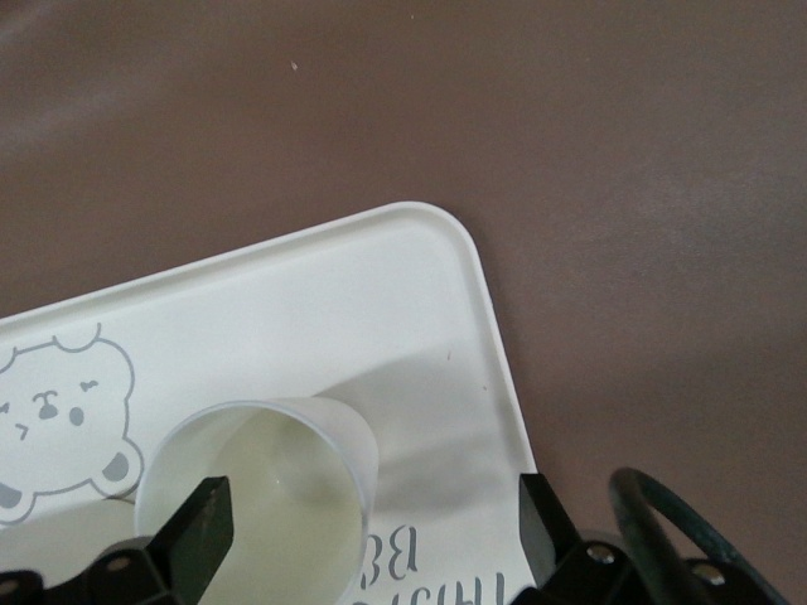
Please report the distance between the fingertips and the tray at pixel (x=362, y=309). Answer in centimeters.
9.4 cm

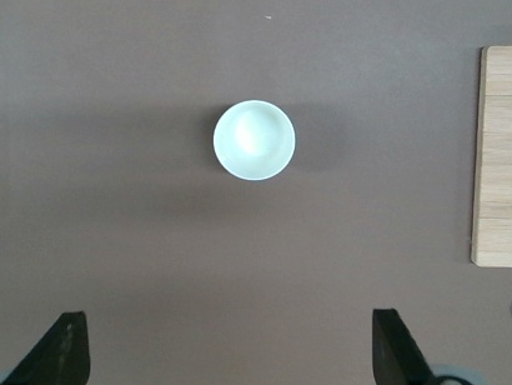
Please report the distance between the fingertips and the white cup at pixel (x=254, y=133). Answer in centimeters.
33.8 cm

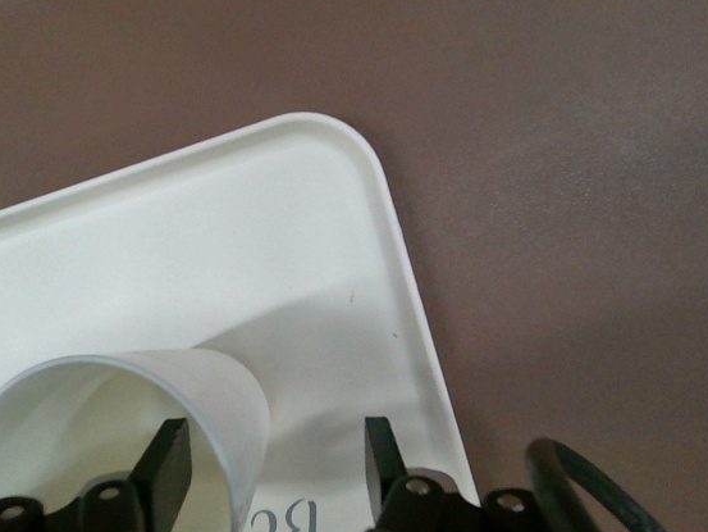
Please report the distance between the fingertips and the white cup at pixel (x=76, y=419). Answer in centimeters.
6.9 cm

